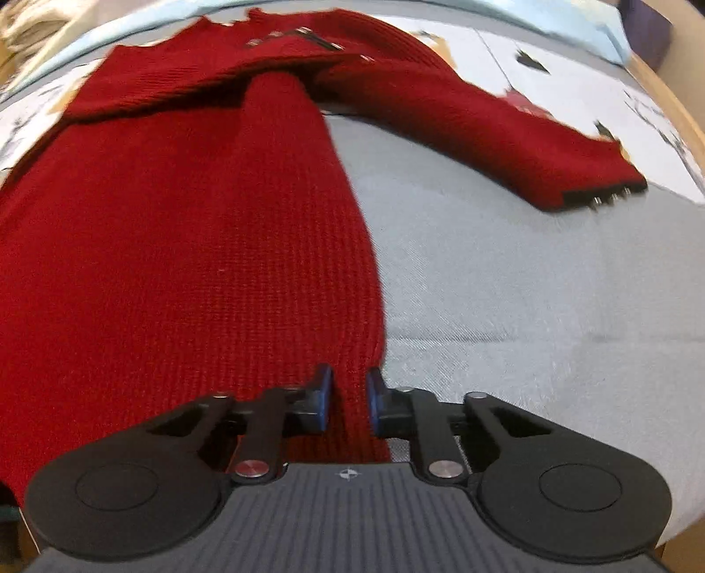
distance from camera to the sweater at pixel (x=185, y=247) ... 17.4 cm
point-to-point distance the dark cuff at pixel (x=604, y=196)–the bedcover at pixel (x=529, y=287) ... 15.3 cm
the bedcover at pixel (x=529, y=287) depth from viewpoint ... 20.0 cm
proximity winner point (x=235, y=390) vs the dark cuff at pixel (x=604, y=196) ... point (x=235, y=390)
